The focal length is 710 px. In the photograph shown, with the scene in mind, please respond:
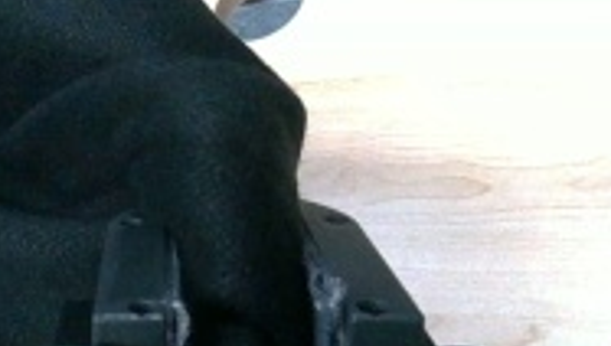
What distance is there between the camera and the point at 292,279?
0.096m

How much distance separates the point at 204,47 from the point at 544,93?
0.224 metres

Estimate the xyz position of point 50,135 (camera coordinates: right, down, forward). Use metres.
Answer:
(-0.052, -0.008, 0.140)

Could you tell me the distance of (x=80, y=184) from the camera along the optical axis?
141 millimetres

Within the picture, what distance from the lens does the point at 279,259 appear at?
3.79 inches

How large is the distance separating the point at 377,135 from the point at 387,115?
0.011 meters

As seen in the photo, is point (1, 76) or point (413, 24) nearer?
point (1, 76)

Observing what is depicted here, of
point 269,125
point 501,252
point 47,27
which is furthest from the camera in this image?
point 501,252

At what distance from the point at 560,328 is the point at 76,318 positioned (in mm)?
227

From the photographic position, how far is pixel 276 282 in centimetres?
9.4

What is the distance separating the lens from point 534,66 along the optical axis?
13.11 inches

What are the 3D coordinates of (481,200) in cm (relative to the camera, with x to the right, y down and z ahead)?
(6.9, 1.2, 30.8)

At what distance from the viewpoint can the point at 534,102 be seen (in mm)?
324

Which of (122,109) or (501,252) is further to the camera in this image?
(501,252)

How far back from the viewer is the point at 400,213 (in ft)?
1.027

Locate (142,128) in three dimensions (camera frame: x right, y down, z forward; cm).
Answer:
(-2.8, -0.8, 12.0)

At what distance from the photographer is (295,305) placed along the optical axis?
0.310ft

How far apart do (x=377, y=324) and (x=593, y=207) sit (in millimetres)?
235

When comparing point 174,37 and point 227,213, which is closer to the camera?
point 227,213

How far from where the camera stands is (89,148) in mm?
135

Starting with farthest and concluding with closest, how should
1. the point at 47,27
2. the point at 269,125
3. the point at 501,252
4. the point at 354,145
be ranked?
the point at 354,145 > the point at 501,252 > the point at 47,27 > the point at 269,125

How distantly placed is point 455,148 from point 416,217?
0.035 metres
